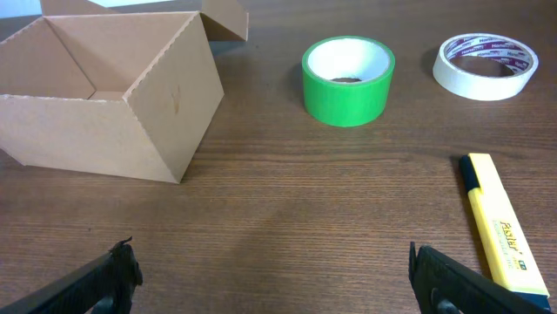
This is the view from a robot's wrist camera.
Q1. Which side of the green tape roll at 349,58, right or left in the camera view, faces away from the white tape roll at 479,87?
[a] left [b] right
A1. a

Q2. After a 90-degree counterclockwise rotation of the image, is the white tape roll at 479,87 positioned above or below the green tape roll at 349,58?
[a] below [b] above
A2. b

